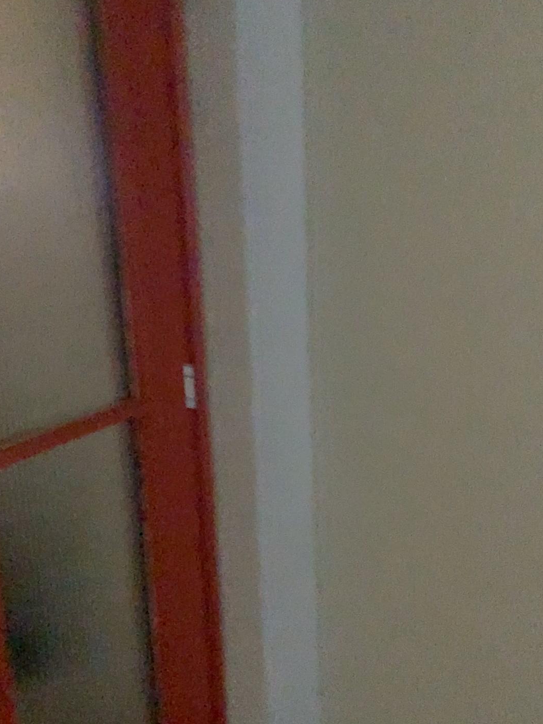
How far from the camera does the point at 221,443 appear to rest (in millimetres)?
1676

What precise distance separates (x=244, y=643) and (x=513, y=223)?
1059 mm

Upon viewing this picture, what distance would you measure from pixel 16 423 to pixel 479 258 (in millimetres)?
1030

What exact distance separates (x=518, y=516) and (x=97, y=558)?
931 millimetres

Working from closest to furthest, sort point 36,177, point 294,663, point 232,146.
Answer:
point 232,146 → point 36,177 → point 294,663

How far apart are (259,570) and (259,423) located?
329 millimetres

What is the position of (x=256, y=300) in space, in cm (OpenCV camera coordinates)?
(-3, -13, 170)

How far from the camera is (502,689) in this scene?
70.7 inches

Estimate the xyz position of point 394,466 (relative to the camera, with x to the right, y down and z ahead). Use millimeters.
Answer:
(277, 235, 1839)

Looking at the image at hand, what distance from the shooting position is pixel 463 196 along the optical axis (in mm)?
1625

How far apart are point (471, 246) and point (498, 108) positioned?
0.86ft

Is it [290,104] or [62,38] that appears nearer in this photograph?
[62,38]

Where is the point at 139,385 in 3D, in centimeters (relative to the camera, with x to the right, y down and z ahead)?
(-25, 4, 152)

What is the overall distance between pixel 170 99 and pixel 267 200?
30 centimetres

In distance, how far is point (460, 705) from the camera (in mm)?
1866

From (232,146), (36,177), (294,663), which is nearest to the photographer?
(232,146)

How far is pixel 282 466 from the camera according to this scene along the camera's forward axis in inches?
72.4

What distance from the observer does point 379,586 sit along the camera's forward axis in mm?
1926

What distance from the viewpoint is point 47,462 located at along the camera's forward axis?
1822 millimetres

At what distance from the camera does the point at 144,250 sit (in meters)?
1.47

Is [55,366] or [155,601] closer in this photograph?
[155,601]

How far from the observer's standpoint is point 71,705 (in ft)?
6.43

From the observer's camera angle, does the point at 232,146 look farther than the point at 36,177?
No
